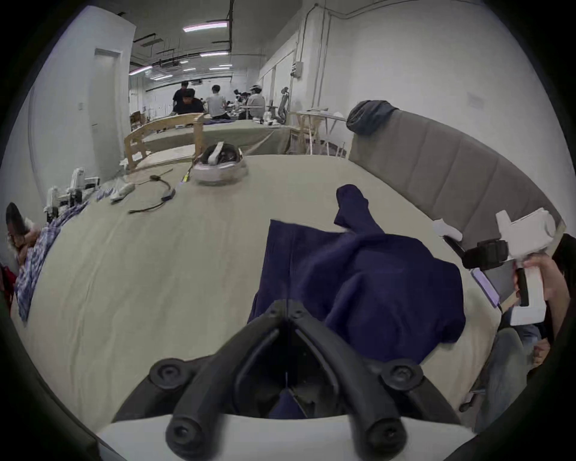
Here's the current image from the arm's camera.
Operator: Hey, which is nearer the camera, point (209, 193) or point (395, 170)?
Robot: Point (209, 193)
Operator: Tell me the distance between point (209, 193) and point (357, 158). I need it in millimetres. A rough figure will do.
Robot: 846 millimetres
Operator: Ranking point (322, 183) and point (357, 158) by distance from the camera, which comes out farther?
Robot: Point (357, 158)
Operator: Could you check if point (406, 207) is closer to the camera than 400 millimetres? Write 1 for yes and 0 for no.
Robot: 0
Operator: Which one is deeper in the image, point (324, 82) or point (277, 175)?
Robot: Point (324, 82)
